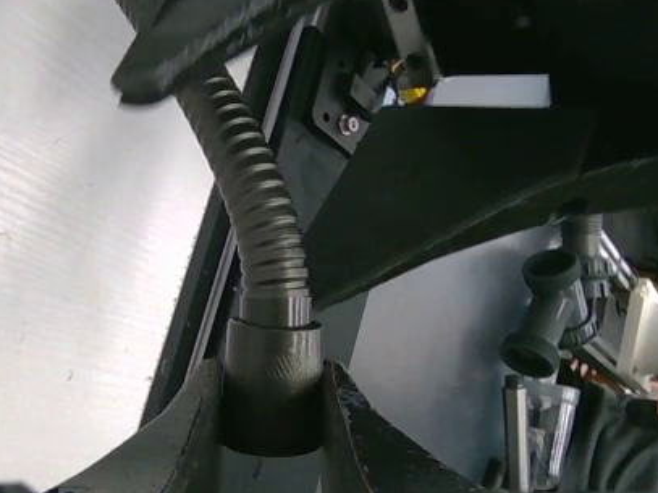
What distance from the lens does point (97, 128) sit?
0.306 m

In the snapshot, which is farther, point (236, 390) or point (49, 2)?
point (49, 2)

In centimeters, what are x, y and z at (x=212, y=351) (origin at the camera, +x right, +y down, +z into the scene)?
(-7.0, 6.3, 37.3)

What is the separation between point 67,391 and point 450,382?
0.402 meters

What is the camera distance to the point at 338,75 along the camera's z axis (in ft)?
1.446

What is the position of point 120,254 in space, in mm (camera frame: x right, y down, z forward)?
(-107, 4, 319)

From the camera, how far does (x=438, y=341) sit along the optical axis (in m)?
0.587

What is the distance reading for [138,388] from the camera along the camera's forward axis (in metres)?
0.330

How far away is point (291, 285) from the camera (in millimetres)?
133

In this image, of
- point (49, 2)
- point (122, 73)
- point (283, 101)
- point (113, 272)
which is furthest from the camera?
point (283, 101)

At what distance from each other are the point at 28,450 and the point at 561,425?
62.3 cm

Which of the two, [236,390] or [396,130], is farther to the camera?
[396,130]

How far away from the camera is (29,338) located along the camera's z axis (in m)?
0.281

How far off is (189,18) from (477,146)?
0.096 metres

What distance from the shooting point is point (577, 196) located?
0.583 ft

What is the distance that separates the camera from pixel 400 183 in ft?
0.624

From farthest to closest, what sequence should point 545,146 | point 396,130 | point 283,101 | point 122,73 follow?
point 283,101 > point 396,130 > point 545,146 > point 122,73

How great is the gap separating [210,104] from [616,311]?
1005 millimetres

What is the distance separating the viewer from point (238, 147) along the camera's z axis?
0.142 metres

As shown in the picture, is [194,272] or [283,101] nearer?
[194,272]

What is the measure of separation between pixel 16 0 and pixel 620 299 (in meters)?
0.970

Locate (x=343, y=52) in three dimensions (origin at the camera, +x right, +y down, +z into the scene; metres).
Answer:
(0.009, -0.130, 0.442)

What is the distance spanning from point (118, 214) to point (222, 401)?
0.708 ft
